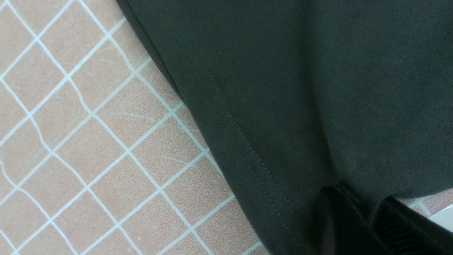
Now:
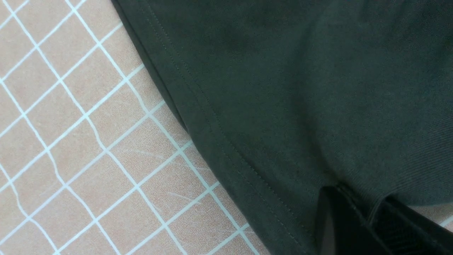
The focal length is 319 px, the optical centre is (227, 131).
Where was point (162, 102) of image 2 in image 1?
[149, 60]
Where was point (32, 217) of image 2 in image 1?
[20, 186]
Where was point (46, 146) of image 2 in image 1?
[29, 112]
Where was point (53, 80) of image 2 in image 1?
[29, 39]
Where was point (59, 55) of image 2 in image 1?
[33, 11]
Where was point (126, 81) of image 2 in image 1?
[109, 37]
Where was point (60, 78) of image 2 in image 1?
[36, 36]
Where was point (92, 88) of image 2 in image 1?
[72, 45]
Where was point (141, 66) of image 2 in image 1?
[123, 19]
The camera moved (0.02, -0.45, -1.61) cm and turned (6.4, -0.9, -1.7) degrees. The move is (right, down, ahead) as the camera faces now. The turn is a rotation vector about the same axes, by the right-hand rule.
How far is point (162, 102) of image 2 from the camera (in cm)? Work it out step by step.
Match in image 1: (149, 60)
Lens distortion: small
Without the rotation = (149, 60) rotated by (-6.4, 0.9, 1.7) degrees = (157, 95)
Disparity in y = 95 - 102 = -7 px, too small to triangulate
Depth by eye ≈ 26.5 cm
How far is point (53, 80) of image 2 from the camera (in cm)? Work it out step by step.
Match in image 1: (29, 39)
Lens distortion: small
Without the rotation = (29, 39) rotated by (-6.4, 0.9, 1.7) degrees = (43, 72)
Disparity in x = 43 - 53 = -10 px
Pixels from centre = 43 - 227 = -184 px
Depth = (focal length × move right - pixels from centre × move ahead) / disparity = (319 × 0.02 - (-184) × (-1.61)) / (-10) = (6.38 - 296.24) / (-10) = -289.86 / (-10) = 29.0 cm
